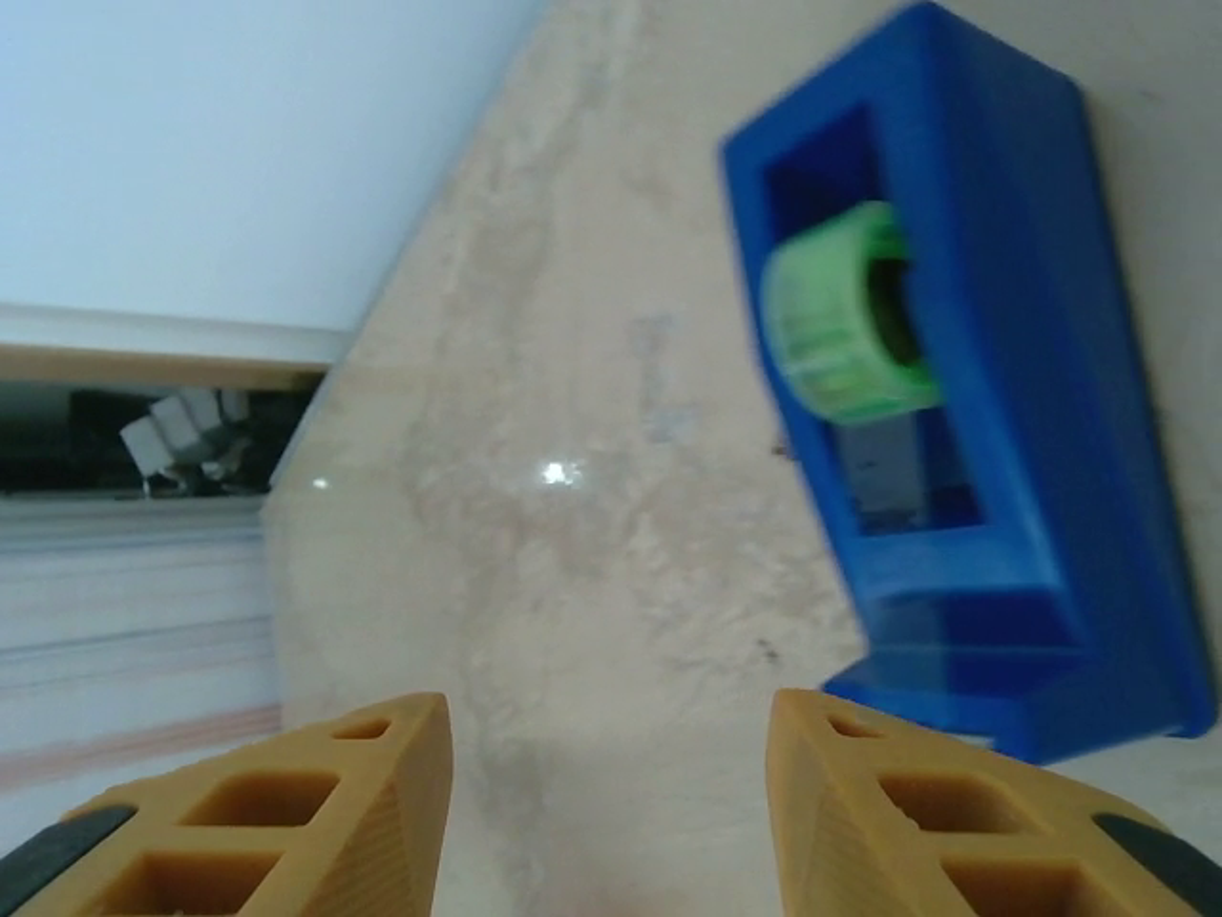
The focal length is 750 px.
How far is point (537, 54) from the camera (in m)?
0.378
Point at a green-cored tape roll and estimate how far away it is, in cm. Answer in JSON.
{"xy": [842, 344], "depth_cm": 14.2}
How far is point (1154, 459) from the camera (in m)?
0.158
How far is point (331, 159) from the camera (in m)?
0.521
